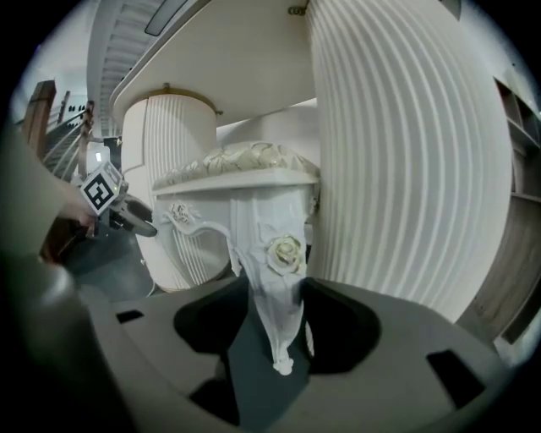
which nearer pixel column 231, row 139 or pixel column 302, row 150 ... pixel column 302, row 150
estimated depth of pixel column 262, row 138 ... 55.8 cm
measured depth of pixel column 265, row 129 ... 55.4 cm
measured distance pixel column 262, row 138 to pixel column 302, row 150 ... 20.5 cm
